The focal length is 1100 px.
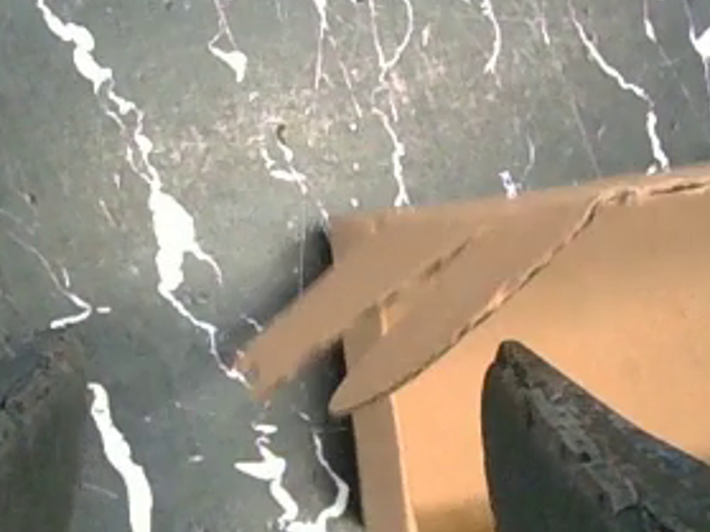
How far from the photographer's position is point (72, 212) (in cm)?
30.3

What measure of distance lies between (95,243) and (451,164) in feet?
0.346

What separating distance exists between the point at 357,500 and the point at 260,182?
3.74 inches

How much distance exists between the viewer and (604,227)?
33.0 centimetres

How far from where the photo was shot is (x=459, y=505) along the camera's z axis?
12.59 inches

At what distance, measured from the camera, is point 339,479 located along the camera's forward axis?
0.318 metres

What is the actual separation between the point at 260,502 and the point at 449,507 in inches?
2.11

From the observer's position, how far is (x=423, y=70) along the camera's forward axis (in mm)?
324

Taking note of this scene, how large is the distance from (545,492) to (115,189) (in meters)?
0.215

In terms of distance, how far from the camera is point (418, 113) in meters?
0.323

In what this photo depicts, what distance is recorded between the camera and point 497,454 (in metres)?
0.139

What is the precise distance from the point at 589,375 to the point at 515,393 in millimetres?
209

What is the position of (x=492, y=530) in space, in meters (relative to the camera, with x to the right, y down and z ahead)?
(0.038, 0.073, 0.311)

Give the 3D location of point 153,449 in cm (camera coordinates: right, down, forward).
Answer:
(-5.6, 5.1, 30.7)

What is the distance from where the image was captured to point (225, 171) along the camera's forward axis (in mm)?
312

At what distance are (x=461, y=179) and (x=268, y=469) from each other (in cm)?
10.1

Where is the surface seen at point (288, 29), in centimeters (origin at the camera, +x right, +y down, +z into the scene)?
(-1.9, -6.9, 31.6)

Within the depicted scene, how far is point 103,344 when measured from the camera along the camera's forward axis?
30.4 cm
